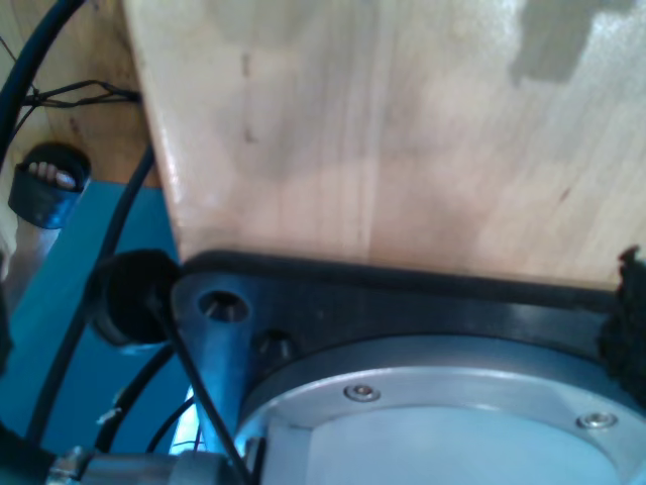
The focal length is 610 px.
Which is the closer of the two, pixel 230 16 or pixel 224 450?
pixel 230 16

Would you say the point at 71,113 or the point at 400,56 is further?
the point at 71,113

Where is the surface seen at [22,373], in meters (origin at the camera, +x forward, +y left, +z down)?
(1.125, 0.540, 0.230)

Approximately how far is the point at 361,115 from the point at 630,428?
0.097m

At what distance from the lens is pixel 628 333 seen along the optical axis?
4.98 inches

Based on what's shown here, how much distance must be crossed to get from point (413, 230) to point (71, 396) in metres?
1.050

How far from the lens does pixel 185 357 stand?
0.492 ft

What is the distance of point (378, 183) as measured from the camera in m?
0.120

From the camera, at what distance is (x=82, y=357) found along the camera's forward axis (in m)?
1.092

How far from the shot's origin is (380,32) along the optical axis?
98 mm

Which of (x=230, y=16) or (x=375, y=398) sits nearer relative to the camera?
(x=230, y=16)

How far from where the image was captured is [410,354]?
0.133m

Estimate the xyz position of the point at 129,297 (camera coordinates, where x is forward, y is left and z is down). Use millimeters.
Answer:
(151, 47, 13)

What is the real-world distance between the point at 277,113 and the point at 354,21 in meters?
0.022

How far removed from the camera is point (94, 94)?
1230 millimetres

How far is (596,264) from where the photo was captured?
129mm

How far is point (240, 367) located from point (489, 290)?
69mm

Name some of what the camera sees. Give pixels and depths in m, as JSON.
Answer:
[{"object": "wooden board", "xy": [385, 131], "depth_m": 0.111}]
